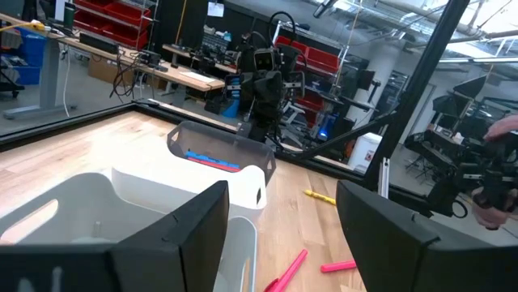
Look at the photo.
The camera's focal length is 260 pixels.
the pink marker at (x=335, y=267) ahead of fingertips along the approach axis: 0.206 metres
lateral and vertical TCP move to the pink marker at (x=335, y=267): 0.099 metres to the right and 0.240 metres down
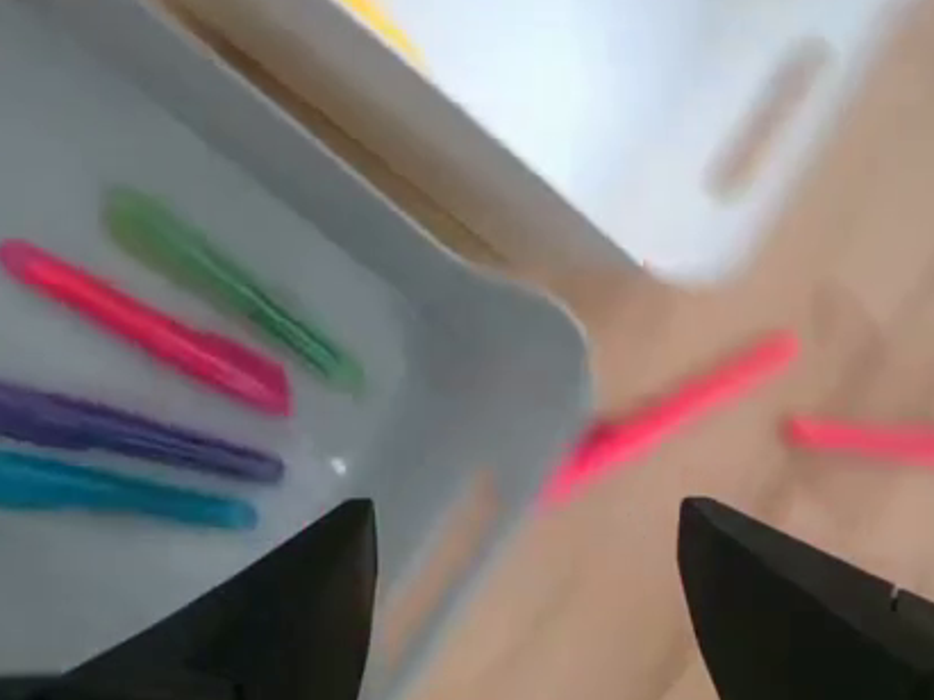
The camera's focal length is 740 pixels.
the purple marker at (x=39, y=417) ahead of fingertips along the approach axis: 0.094 metres
lateral and vertical TCP move to the green marker at (x=155, y=235): 0.100 metres to the left and 0.031 metres up
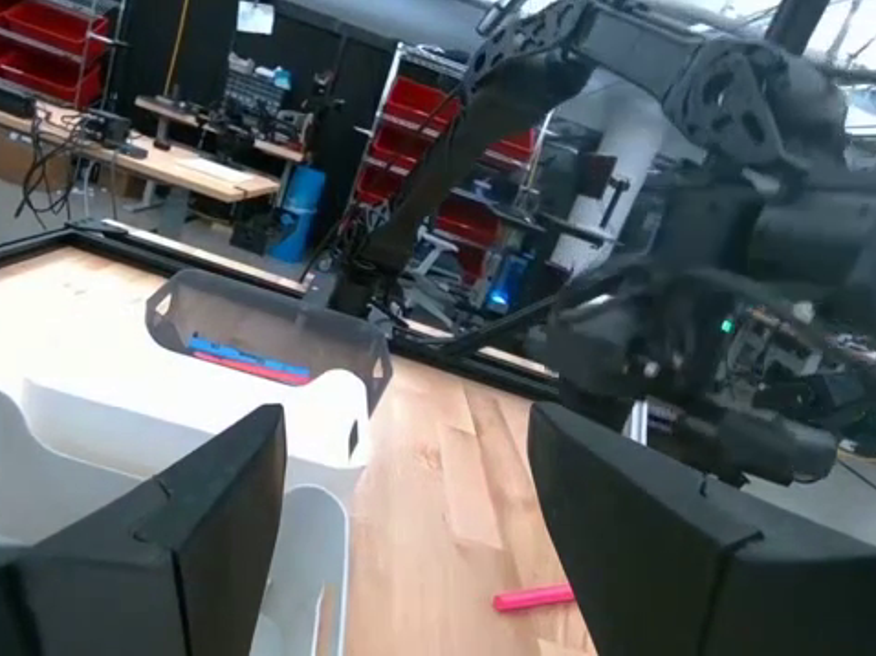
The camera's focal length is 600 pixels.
the pink marker ahead of fingertips along the approach axis: 0.208 metres
lateral and vertical TCP move to the pink marker: 0.102 metres to the right and 0.241 metres down
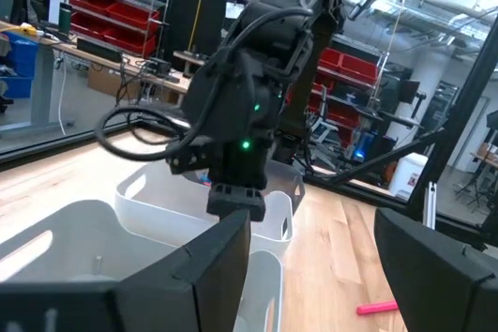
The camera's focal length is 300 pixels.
the pink marker ahead of fingertips along the approach axis: 0.199 metres
lateral and vertical TCP move to the pink marker: 0.084 metres to the right and 0.236 metres down
